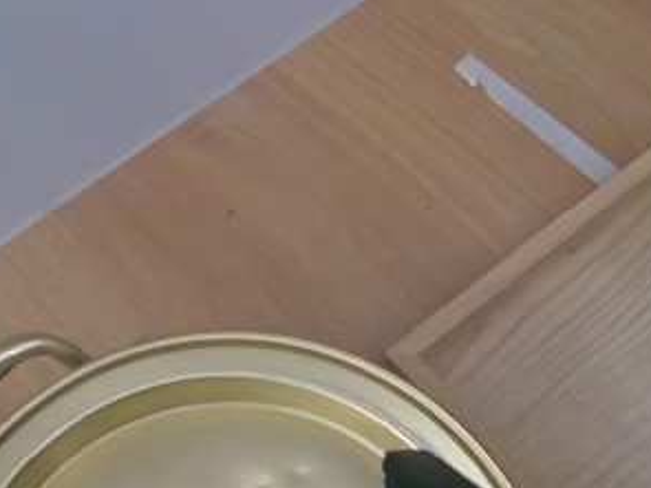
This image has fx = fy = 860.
Q1. Distance of the spot at 607,18 from camera < 31 cm? Reply YES or NO.
A1. NO.

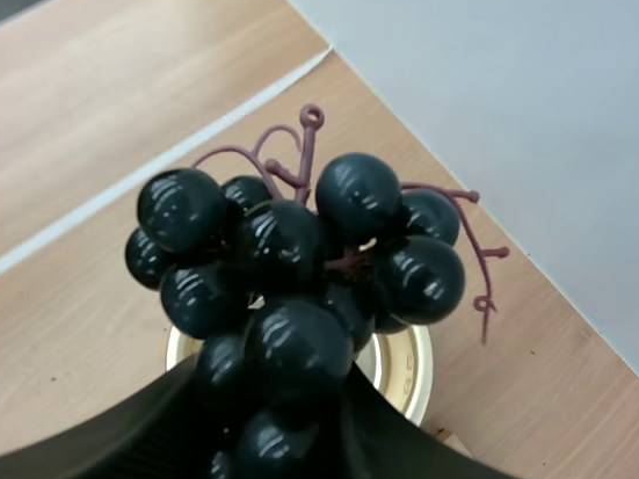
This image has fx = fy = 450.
Q2. Distance of the spot at 557,386 from camera < 70 cm? Reply YES or NO.
A2. YES.

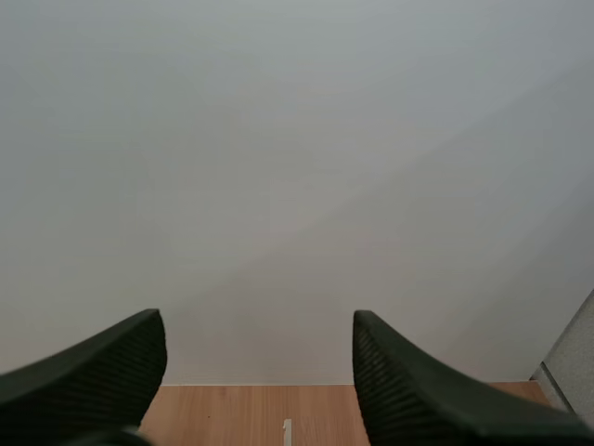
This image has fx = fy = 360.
Q3. Distance of the spot at 125,311 from camera < 20 cm? Reply YES or NO.
A3. NO.

